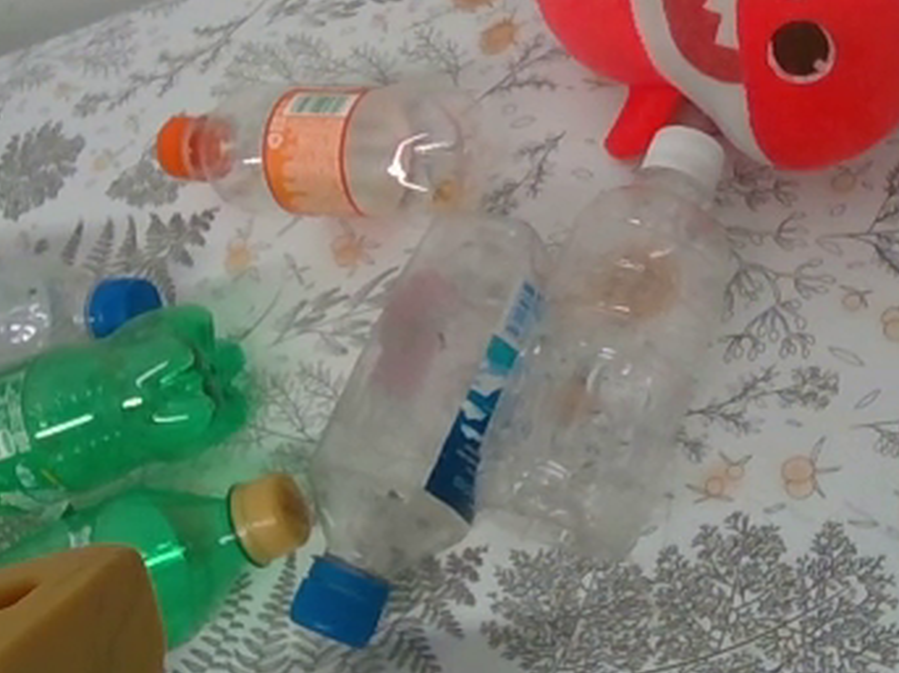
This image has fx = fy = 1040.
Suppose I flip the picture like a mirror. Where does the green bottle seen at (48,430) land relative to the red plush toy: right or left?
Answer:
Right.
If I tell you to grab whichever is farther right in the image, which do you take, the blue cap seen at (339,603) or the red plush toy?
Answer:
The red plush toy.
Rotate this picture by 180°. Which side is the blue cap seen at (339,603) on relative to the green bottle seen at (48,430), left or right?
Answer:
Left.
